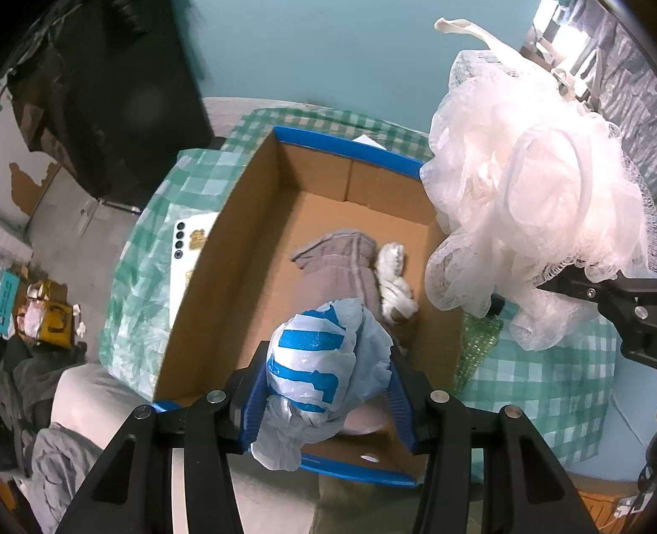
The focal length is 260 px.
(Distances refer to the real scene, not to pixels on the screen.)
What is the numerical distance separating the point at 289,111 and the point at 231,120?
1.064 ft

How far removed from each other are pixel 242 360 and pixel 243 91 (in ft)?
3.348

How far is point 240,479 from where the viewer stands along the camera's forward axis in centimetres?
44.5

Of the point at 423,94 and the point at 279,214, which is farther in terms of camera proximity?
the point at 423,94

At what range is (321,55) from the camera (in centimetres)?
64.0

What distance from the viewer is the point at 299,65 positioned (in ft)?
2.268

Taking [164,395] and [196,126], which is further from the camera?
[196,126]

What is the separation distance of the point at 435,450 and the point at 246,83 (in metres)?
1.127

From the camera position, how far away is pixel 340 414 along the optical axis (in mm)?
92

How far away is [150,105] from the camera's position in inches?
24.12

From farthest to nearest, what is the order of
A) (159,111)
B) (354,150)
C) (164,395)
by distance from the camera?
(159,111) → (354,150) → (164,395)

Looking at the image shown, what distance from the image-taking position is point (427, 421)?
0.067 m

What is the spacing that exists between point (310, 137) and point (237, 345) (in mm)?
250

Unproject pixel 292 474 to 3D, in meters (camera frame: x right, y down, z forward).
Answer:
(-0.093, 0.542, 0.514)

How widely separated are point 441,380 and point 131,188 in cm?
116.4

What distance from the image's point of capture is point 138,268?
11.67 inches

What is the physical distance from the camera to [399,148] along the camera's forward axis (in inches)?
32.87

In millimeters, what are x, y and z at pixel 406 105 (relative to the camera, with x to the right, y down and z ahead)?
(269, -563, 748)

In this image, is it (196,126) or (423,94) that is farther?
(196,126)

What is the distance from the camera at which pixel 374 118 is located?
32.94 inches

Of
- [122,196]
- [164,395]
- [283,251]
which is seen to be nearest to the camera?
[164,395]

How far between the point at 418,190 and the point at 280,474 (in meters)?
0.699

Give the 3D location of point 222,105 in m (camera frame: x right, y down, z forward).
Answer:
(-0.461, -0.714, 0.912)
